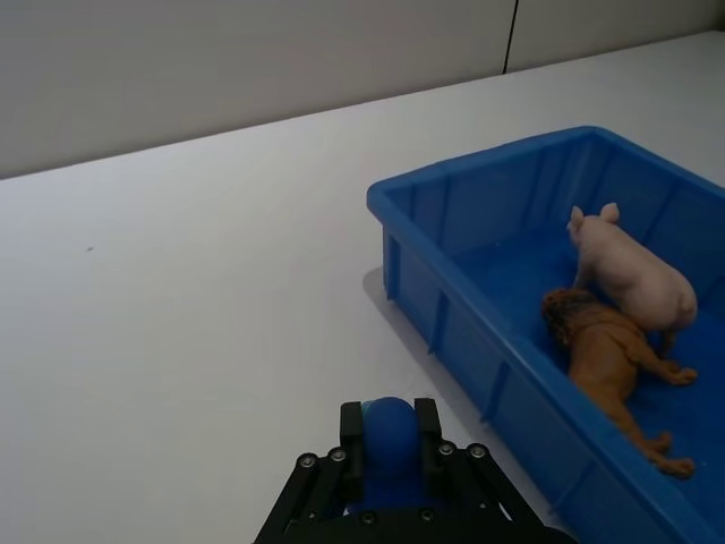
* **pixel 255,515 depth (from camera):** 18.9 centimetres.
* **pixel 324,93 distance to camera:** 49.1 centimetres.
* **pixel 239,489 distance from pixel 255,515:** 1.4 centimetres.
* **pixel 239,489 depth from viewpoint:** 19.8 centimetres.
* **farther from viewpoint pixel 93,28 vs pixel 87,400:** Pixel 93,28.
